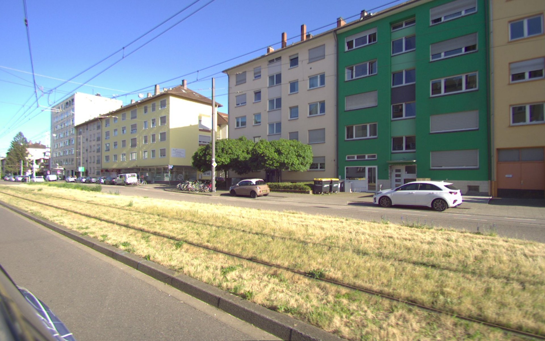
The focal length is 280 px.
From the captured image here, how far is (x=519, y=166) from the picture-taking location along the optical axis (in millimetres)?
19136

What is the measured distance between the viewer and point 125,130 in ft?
196

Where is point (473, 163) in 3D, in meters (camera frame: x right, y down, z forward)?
(15.01, -0.42, 20.78)

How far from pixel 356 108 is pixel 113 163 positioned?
2258 inches

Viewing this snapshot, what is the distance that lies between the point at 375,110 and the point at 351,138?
3.26 metres

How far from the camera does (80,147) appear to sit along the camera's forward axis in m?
79.0

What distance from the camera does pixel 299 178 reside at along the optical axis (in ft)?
100

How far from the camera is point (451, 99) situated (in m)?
21.6

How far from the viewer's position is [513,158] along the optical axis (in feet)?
63.7

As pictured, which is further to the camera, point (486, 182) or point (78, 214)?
point (486, 182)

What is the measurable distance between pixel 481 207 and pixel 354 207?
656 cm

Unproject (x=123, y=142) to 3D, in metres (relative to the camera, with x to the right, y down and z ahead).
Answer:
(-30.90, -5.55, 60.44)

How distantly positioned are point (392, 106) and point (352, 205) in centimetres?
1272

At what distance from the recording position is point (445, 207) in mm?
13805

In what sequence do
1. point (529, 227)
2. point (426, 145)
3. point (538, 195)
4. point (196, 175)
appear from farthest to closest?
point (196, 175)
point (426, 145)
point (538, 195)
point (529, 227)

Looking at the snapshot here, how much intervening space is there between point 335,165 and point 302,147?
4.03m

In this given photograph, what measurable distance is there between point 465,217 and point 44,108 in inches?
932

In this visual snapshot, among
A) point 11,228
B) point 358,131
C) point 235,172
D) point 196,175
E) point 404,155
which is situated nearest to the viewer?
point 11,228

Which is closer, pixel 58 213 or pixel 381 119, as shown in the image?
pixel 58 213

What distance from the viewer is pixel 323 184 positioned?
23.7m

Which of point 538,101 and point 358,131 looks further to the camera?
point 358,131

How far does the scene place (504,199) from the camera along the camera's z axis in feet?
59.6

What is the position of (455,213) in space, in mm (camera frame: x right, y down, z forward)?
(8482, 1936, 12810)
